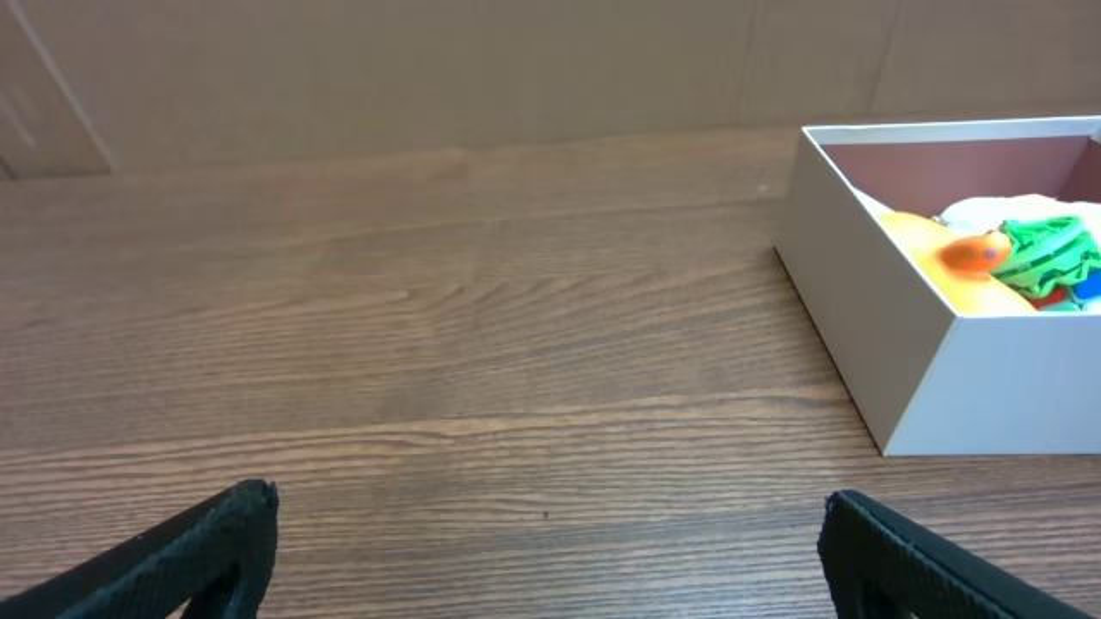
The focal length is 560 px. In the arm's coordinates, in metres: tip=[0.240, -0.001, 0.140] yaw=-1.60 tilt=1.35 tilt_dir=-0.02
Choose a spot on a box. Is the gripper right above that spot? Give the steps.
Box: at (969, 384)
Spot straight below the gripper: below the image
Offset right in the image ≈ 0.179 m
Offset up in the image ≈ 0.116 m
Image right, in the arm's axes = (cos(yaw), sin(yaw)) = (cos(-1.60), sin(-1.60)) = (-0.029, -1.000)
Image up, in the arm's axes = (-sin(yaw), cos(yaw)) = (1.000, -0.029)
Move = offset right × image right + offset up × image up = 0.179 × (-0.029, -1.000) + 0.116 × (1.000, -0.029) = (0.111, -0.182) m
Target = tip + move = (0.240, -0.001) + (0.111, -0.182) = (0.351, -0.183) m
Distance to move = √(0.111² + (-0.182)²) = 0.213 m
Lined up (within 0.02 m)? 0.213 ≥ 0.02, so no
